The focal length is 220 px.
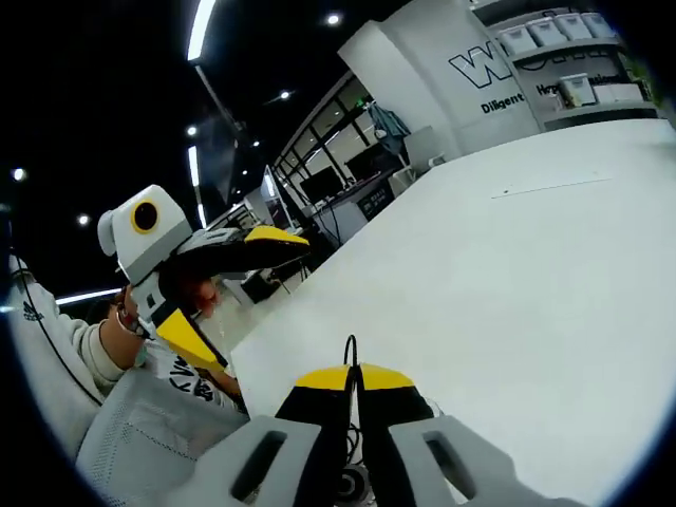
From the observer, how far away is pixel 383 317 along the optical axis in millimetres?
292

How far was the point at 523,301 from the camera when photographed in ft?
0.554

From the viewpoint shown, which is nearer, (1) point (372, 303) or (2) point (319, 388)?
(2) point (319, 388)

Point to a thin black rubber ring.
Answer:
[346, 350]

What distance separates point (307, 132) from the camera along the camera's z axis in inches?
159.50

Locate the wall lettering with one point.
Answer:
[518, 100]

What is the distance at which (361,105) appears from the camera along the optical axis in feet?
9.998

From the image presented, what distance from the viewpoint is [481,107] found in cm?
162.3

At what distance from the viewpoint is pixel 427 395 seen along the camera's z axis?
159 mm

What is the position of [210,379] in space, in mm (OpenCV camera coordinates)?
(-535, 465, 666)

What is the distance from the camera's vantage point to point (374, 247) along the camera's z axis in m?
0.538

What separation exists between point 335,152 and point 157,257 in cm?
438.2

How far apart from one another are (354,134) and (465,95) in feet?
7.299

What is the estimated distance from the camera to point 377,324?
28.7 centimetres

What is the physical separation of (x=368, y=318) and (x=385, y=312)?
1.05 inches

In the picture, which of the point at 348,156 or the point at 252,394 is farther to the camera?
the point at 348,156

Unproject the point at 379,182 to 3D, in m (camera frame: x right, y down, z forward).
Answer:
(0.340, -0.830, 2.257)

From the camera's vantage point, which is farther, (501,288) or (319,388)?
(501,288)

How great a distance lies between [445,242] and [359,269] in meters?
0.192
